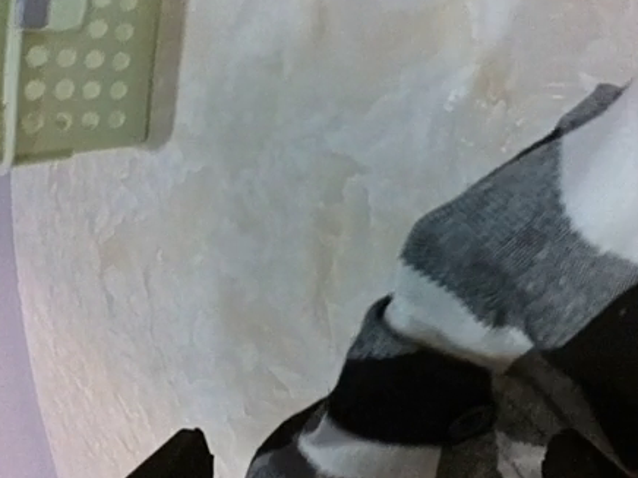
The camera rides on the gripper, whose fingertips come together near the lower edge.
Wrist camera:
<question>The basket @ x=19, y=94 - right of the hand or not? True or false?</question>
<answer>False.</answer>
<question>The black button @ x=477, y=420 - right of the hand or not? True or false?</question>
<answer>True.</answer>
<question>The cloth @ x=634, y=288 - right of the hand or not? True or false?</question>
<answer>True.</answer>
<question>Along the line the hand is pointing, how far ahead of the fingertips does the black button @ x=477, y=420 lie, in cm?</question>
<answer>1.4 cm.</answer>
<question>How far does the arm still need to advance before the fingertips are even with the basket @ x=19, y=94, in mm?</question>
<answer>108 mm.</answer>
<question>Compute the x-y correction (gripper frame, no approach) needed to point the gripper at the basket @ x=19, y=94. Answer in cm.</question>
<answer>14.8 cm left, 5.8 cm up.</answer>
